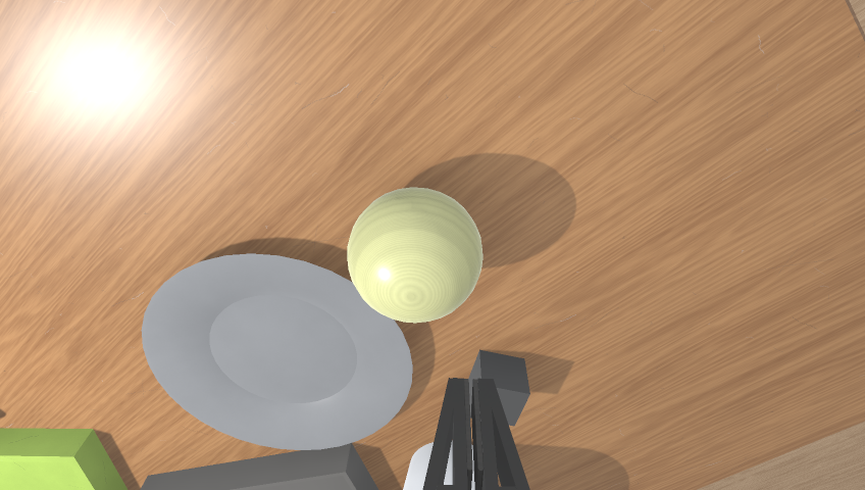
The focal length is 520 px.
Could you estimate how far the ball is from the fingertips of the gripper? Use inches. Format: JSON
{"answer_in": 4.0}
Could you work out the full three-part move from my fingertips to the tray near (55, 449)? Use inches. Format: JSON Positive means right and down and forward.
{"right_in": -11.3, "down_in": 8.9, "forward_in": 5.8}
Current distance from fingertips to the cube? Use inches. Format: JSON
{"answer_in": 7.8}
